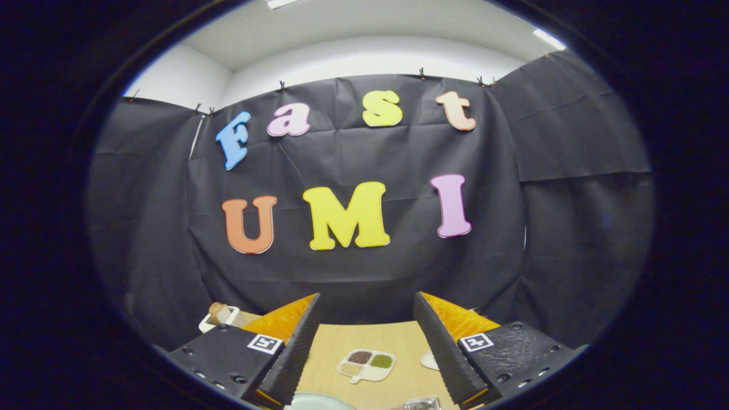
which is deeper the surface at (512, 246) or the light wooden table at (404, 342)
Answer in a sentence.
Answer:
Between the surface at (512, 246) and the light wooden table at (404, 342), the more distant from the lens is the surface at (512, 246).
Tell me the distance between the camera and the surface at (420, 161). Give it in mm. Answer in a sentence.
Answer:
Looking through the camera, the surface at (420, 161) is about 786 mm away.
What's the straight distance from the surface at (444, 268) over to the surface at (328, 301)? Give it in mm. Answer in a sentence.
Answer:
The distance of the surface at (444, 268) from the surface at (328, 301) is about 542 mm.
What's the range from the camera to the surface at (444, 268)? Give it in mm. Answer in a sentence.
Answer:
The camera sees the surface at (444, 268) at a depth of 751 mm.
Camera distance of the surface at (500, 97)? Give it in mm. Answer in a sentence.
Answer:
Relative to the camera, the surface at (500, 97) sits at a depth of 691 mm.
